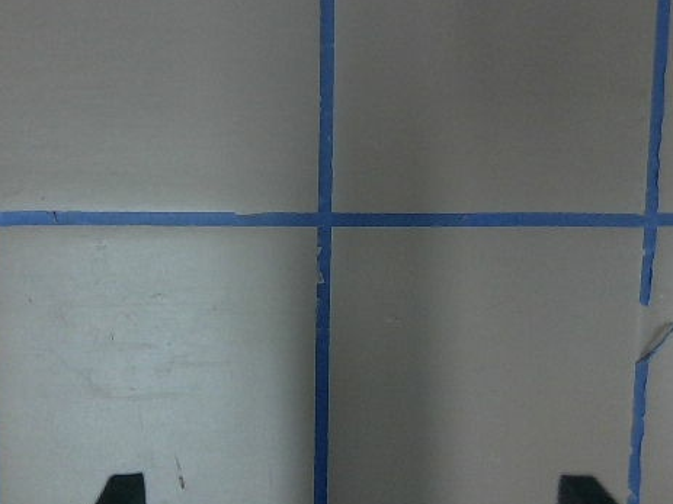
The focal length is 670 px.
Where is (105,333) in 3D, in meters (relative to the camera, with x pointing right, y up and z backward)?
(-0.167, -0.059, -0.477)

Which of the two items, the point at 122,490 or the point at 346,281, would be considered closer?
the point at 122,490

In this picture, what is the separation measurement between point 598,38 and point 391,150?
0.552 feet

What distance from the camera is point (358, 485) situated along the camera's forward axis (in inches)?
20.08

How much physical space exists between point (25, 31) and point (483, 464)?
456mm

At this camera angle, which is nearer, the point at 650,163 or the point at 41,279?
the point at 41,279

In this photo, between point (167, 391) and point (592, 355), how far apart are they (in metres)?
0.32

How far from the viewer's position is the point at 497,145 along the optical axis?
49.2cm

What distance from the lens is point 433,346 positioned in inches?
19.85

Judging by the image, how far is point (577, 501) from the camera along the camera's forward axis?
13.8 centimetres

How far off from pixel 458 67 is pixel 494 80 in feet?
0.09

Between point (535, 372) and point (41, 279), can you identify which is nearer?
point (41, 279)

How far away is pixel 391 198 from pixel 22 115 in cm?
26.6

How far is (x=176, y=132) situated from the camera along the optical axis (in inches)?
18.39

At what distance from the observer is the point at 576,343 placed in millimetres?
516

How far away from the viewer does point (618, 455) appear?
0.53 metres

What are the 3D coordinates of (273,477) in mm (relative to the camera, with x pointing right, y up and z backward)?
(-47, -169, -502)

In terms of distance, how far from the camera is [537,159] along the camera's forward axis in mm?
497

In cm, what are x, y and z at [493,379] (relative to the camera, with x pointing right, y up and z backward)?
(11.7, -9.6, -51.2)

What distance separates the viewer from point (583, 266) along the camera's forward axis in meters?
0.51

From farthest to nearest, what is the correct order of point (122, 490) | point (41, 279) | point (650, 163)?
point (650, 163) > point (41, 279) > point (122, 490)

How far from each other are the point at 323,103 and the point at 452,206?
120mm

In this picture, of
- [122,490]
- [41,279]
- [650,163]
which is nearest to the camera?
[122,490]
